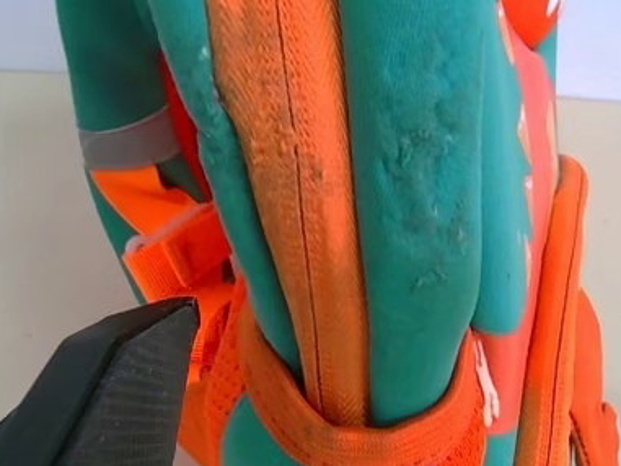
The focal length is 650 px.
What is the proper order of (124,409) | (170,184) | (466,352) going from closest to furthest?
(124,409), (466,352), (170,184)

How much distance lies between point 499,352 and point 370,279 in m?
0.036

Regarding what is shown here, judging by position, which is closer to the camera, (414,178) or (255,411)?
(414,178)

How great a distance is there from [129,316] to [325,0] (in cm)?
4.7

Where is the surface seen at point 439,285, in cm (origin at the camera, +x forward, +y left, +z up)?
(8.9, -1.8, -0.7)

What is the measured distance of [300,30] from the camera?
0.080 meters

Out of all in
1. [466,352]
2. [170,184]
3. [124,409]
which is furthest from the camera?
[170,184]

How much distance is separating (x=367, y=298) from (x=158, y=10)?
4.7 centimetres

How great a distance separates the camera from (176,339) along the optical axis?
0.089 meters

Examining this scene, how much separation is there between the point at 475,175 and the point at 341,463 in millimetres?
54

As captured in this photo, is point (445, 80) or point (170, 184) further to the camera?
point (170, 184)

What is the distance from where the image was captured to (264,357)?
10.6 centimetres

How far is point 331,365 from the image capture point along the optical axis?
0.324ft

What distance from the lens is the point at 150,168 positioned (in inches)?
8.03

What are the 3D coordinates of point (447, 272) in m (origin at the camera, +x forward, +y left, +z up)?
(0.089, -0.019, -0.006)

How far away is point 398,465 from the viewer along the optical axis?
105mm

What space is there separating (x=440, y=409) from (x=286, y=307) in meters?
0.031

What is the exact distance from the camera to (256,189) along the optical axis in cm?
8.7

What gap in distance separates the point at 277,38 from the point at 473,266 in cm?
4.0

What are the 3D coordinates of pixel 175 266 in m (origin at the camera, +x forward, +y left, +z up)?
(0.185, 0.038, -0.010)

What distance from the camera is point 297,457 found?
0.111 metres

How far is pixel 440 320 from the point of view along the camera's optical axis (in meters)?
0.093

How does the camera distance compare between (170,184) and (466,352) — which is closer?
(466,352)
